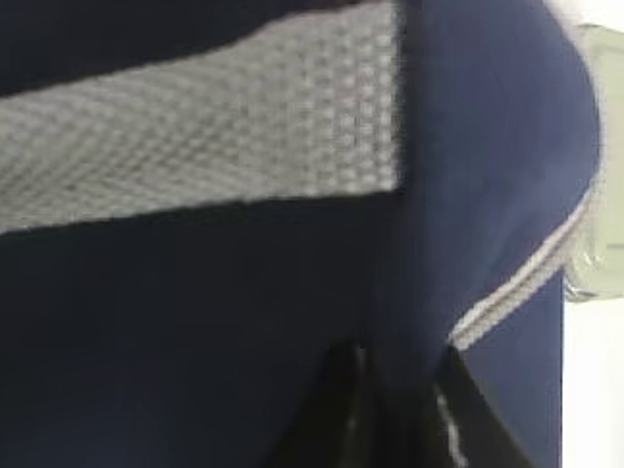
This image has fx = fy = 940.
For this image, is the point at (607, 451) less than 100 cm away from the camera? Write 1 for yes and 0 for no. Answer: 1
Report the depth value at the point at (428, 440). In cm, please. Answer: 9.4 cm
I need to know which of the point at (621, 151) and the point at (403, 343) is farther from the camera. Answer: the point at (621, 151)
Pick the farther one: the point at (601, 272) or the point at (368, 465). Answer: the point at (601, 272)
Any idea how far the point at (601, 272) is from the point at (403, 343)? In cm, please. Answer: 39.1 cm
